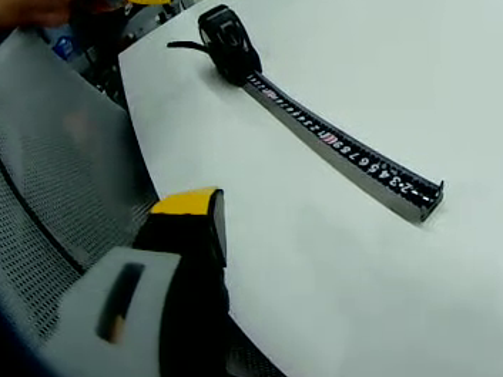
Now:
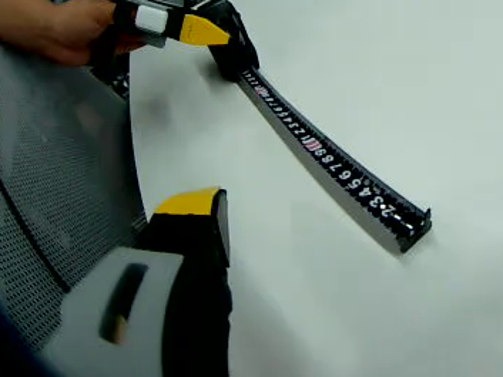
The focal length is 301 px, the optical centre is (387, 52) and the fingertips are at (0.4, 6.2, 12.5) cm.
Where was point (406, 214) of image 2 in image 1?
[422, 189]
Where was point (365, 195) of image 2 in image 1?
[384, 177]
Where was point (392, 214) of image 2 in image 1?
[410, 190]
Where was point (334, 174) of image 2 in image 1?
[353, 161]
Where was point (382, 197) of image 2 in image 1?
[399, 177]
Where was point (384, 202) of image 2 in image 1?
[401, 181]
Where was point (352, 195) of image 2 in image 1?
[374, 177]
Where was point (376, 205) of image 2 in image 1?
[395, 184]
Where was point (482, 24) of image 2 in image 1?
[466, 27]
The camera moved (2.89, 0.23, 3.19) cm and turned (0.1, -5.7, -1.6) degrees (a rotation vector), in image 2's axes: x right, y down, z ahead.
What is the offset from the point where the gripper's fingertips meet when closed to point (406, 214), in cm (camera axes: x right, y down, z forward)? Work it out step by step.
In image 1: (422, 189)
Lens distortion: large, but it has little effect on this depth
Corrected for the turn = (422, 189) rotated by (-0.1, 5.7, 1.6) degrees = (449, 193)
Disparity in x = 449 - 406 = 43 px
Pixels from centre = 449 - 387 = 62 px
Depth = (focal length * move right - pixels from centre * move ahead) / disparity = (301 * 2.89 - 62 * 3.19) / 43 = (869.89 - 197.78) / 43 = 672.11 / 43 = 15.6 cm
Right of the camera ~ 1.1 cm
Down from the camera ~ 9.4 cm
From the fingertips = (right, down, depth) - fingertips = (1.1, 9.4, 15.6) - (0.4, 6.2, 12.5) = (0.7, 3.2, 3.1) cm
Would closing now pinch that exact spot? no
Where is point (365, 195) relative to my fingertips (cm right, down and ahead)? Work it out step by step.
In image 1: (384, 177)
Lens distortion: large, but it has little effect on this depth
Corrected for the turn = (384, 177) rotated by (-0.1, 5.7, 1.6) degrees = (411, 178)
Disparity in x = 411 - 365 = 46 px
Pixels from centre = 411 - 387 = 24 px
Depth = (focal length * move right - pixels from centre * move ahead) / disparity = (301 * 2.89 - 24 * 3.19) / 46 = (869.89 - 76.56) / 46 = 793.33 / 46 = 17.2 cm
Right of the camera ~ -1.3 cm
Down from the camera ~ 8.9 cm
From the fingertips = (right, down, depth) - fingertips = (-1.3, 8.9, 17.2) - (0.4, 6.2, 12.5) = (-1.7, 2.7, 4.7) cm
Would closing now pinch that exact spot? no
